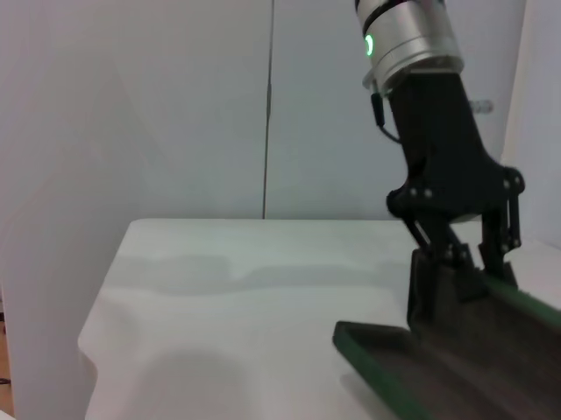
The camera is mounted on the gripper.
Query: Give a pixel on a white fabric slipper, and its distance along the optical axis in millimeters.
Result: not found
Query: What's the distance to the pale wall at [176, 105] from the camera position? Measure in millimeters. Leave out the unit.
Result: 744
